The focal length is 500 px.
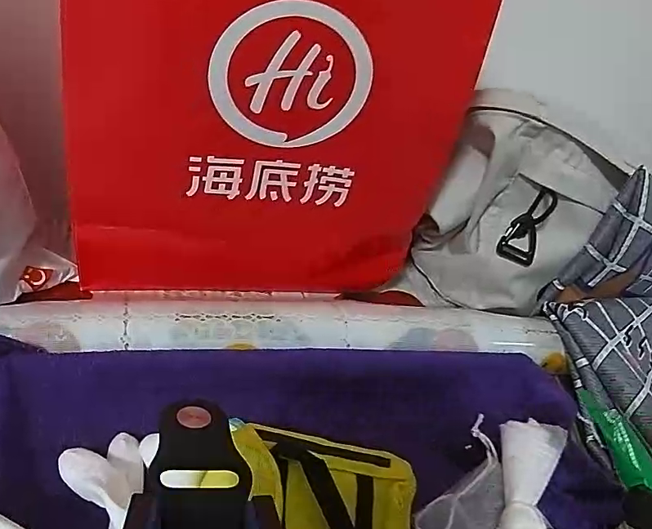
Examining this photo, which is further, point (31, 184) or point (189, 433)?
point (31, 184)

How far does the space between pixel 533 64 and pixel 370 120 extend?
0.828ft

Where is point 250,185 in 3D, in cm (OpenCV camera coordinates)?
(-4.2, -4.6, 28.5)

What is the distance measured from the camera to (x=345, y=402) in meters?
0.277

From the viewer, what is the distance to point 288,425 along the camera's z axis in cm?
25.8

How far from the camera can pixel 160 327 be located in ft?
0.815

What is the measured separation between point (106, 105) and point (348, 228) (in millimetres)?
164

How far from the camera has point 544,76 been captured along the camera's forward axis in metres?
0.435

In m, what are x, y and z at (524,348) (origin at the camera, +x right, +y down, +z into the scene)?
(0.146, 0.052, 0.343)

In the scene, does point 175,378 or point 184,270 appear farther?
point 184,270

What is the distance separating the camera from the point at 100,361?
223 millimetres

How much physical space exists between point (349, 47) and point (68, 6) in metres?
0.137

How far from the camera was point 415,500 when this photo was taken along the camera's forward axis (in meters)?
0.252

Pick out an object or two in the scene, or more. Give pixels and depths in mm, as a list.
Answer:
- yellow-black pouch (340, 510): 204 mm
- white gloves (98, 476): 173 mm
- purple towel (291, 388): 263 mm
- red paper bag (274, 61): 240 mm

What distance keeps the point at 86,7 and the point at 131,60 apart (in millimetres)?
36

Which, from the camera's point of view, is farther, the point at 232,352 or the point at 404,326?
the point at 404,326

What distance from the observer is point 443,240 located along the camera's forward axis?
0.400 m

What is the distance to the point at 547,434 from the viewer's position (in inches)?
10.98
